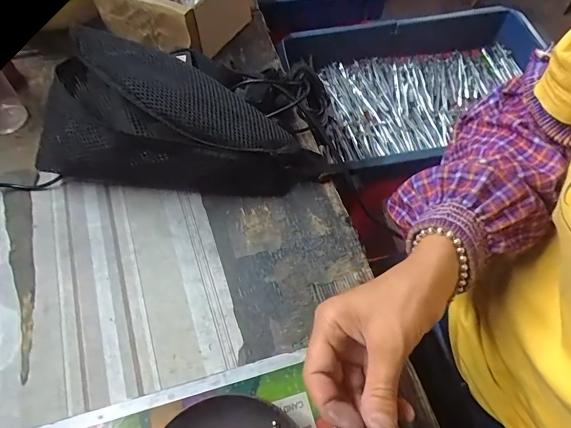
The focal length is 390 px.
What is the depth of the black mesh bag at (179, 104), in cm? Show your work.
Edge pixels: (45, 102), (329, 167)
True size ≈ 29.2 cm
Size in pixels = sqrt((329 - 45)^2 + (167 - 102)^2) = 291 px
Distance from the camera = focal length * true size / size in pixels = 390 * 29.2 / 291 = 39.1 cm
